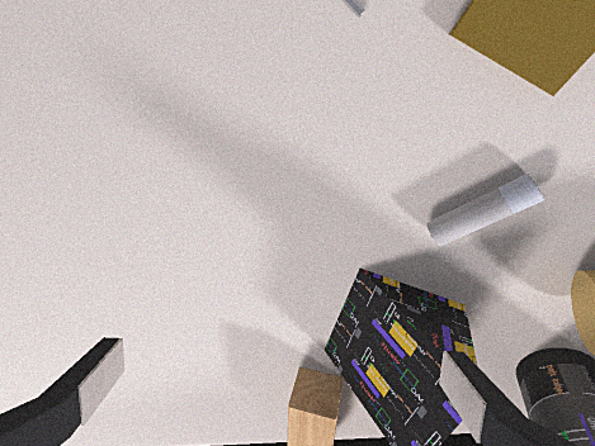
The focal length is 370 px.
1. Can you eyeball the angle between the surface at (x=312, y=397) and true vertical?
About 0 degrees.
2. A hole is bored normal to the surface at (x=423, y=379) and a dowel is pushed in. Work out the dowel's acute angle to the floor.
About 46 degrees.
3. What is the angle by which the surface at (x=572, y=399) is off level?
About 90 degrees.
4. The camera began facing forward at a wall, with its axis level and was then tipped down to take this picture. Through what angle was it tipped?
About 57 degrees.
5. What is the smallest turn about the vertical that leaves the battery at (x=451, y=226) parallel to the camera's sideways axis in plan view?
About 39 degrees.
